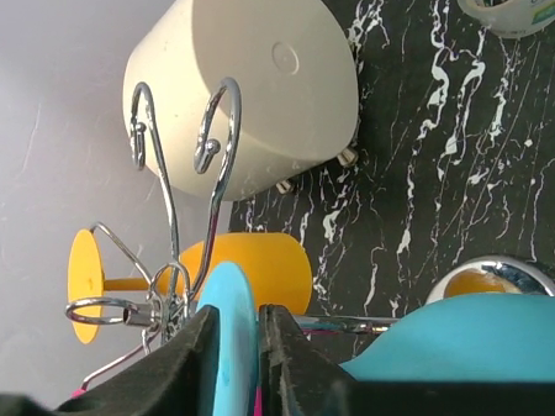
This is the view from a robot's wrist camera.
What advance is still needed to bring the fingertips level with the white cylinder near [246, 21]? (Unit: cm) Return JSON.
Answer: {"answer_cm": 42.4}
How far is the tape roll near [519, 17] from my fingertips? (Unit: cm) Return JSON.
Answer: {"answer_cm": 42.4}
